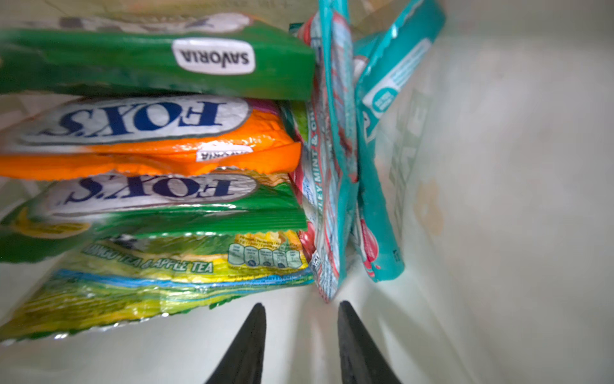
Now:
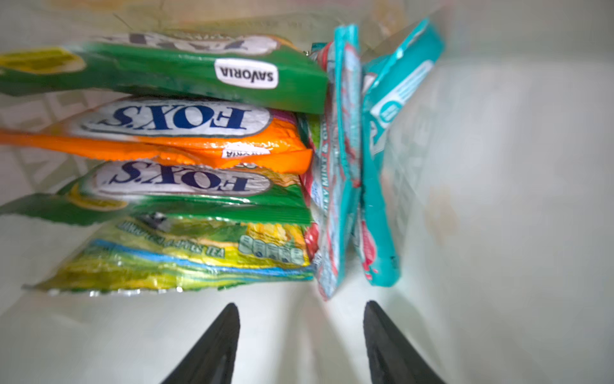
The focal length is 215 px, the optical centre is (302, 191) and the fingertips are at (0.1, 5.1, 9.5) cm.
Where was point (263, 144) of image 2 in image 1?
[243, 141]
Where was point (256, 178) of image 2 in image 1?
[240, 179]
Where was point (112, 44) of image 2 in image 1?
[34, 31]
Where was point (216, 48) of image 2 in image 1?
[174, 28]
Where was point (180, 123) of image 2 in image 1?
[142, 125]
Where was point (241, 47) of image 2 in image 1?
[205, 25]
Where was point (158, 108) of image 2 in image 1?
[114, 109]
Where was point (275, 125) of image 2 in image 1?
[256, 117]
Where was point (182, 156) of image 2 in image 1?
[145, 166]
